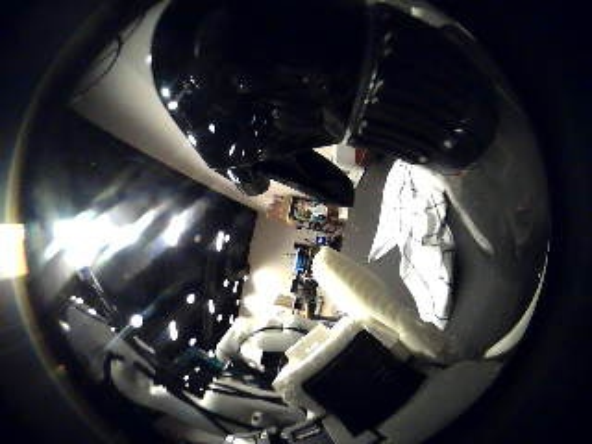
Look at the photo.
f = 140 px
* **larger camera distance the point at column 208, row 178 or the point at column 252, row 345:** point at column 208, row 178
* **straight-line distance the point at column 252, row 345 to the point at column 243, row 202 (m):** 4.85
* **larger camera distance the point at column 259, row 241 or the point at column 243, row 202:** point at column 259, row 241
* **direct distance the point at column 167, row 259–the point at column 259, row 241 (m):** 4.08
